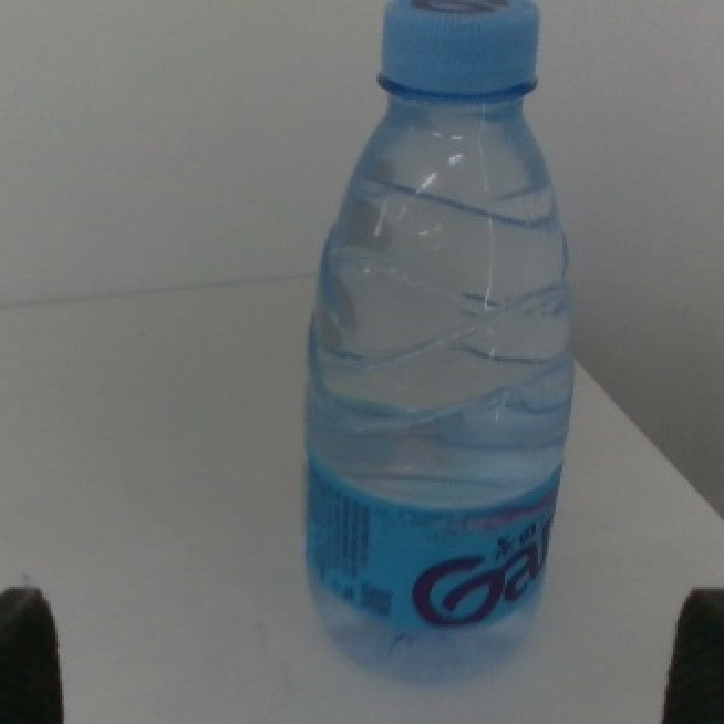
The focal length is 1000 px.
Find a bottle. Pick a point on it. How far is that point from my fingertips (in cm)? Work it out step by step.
Where the fingertips would meet: at (364, 663), depth ~ 11.9 cm
Bottle: at (443, 379), depth ~ 21.9 cm
Ahead = object depth - fingertip depth = 21.9 - 11.9 = 10.0 cm
Right of the fingertips ~ 2.3 cm
Down from the fingertips ~ -3.5 cm
Straight-line distance = sqrt(ahead**2 + right**2 + down**2) = sqrt(10.0**2 + 2.3**2 + (-3.5)**2) = 10.8 cm
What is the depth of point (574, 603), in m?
0.30
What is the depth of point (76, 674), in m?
0.27
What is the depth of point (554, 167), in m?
0.48
